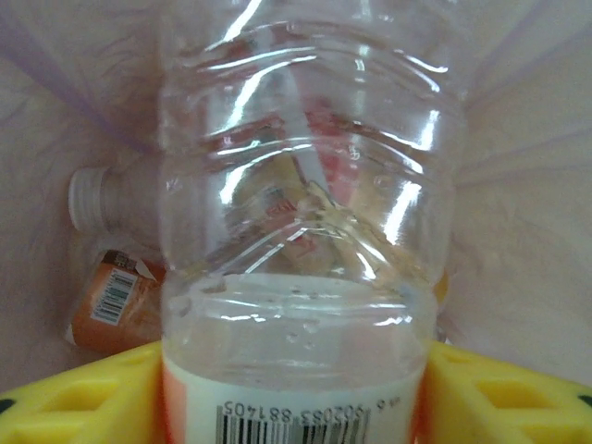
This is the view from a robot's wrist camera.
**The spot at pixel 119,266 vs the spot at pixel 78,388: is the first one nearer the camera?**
no

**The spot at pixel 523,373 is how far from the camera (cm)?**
7.1

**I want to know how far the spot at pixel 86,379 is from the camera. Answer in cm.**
7.0

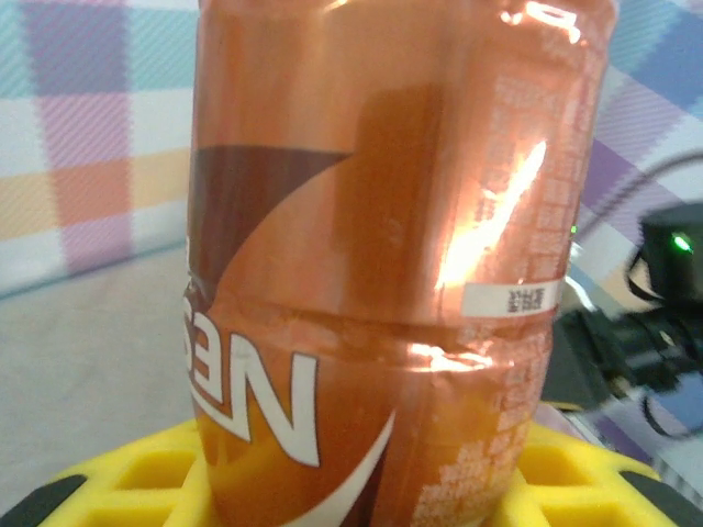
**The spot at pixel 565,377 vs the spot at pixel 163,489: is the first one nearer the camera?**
no

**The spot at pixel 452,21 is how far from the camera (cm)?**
4.8

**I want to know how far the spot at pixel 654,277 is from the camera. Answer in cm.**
31.5

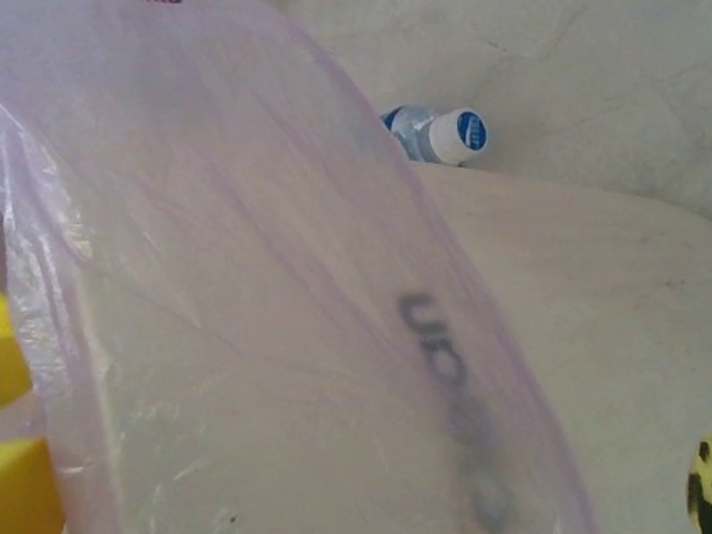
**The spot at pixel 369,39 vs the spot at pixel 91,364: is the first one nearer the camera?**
no

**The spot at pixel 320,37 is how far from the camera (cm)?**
57.4

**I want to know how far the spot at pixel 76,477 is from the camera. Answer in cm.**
8.2

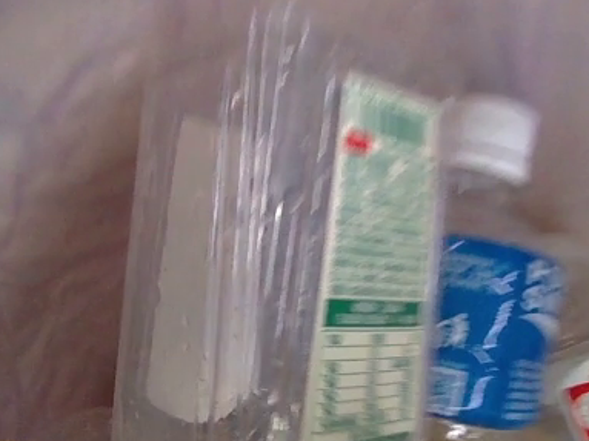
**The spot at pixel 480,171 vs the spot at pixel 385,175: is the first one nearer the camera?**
no

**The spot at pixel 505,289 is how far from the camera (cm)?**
15.0

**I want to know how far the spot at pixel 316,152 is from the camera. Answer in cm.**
10.7

